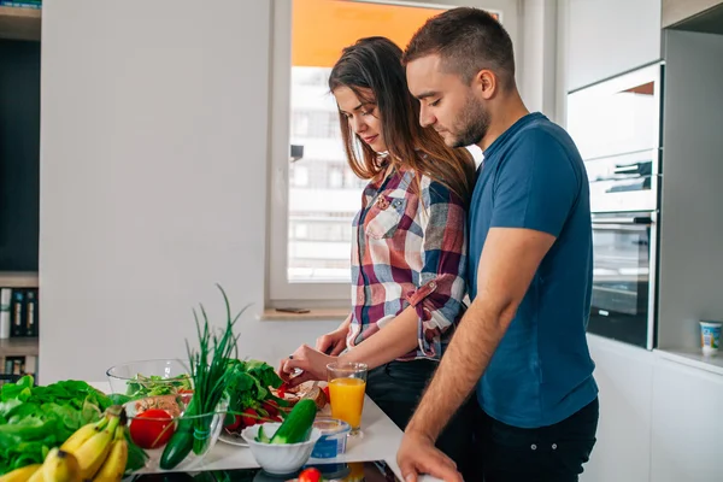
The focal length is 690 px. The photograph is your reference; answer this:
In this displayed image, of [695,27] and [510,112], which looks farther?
[695,27]

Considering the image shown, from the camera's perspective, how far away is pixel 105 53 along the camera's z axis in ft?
9.00

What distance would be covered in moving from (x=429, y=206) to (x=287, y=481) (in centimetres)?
70

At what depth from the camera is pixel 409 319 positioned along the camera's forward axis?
1462mm

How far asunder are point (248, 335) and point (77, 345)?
0.67 metres

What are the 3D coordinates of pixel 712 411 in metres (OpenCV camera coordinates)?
(1.06, 0.52, 2.08)

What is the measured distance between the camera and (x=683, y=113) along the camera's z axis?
233 cm

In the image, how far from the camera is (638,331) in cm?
244

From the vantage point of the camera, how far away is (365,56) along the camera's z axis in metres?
1.58

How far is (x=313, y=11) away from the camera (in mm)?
3094

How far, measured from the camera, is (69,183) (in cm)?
272

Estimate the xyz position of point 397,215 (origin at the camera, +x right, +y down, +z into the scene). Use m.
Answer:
(0.08, -0.06, 1.55)

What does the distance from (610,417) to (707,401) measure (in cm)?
52

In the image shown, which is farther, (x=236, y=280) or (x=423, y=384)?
(x=236, y=280)

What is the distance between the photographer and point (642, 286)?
94.7 inches

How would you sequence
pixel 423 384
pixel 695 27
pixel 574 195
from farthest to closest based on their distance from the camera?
pixel 695 27
pixel 423 384
pixel 574 195

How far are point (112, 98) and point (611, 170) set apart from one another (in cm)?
197

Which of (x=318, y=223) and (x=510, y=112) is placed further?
(x=318, y=223)

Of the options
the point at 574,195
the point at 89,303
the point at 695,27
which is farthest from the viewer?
the point at 89,303

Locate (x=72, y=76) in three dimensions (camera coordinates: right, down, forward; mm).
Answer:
(-1141, -650, 2721)

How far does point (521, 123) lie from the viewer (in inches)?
54.4

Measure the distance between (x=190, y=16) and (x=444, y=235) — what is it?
72.7 inches

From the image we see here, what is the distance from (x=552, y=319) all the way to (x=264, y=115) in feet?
6.12
